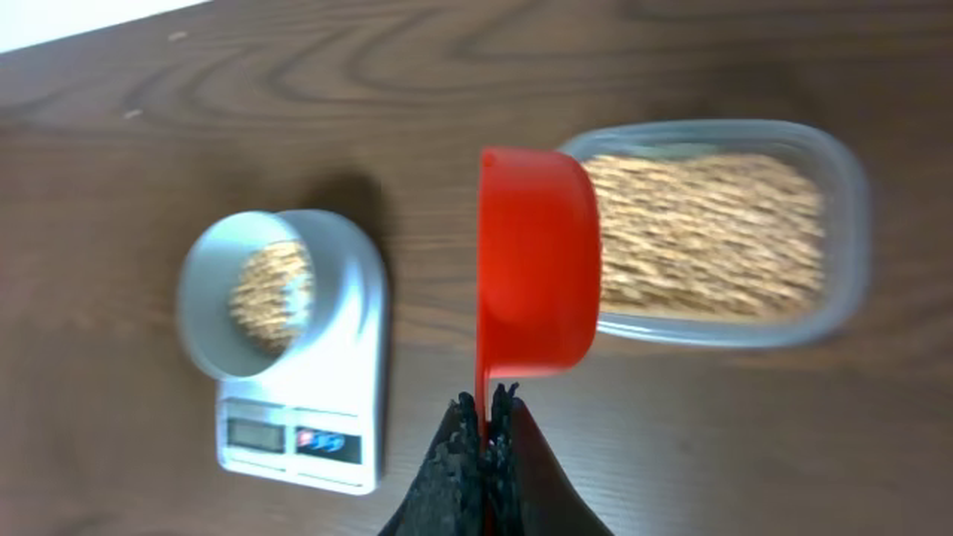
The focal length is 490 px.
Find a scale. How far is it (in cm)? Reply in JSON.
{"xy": [300, 402], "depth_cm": 39.0}
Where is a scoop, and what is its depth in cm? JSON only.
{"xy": [541, 250], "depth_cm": 9.4}
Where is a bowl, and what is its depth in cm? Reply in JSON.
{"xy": [806, 148], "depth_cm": 24.6}
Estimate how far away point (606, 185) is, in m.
0.291
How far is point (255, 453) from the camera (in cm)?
40.6
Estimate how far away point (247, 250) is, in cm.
38.4
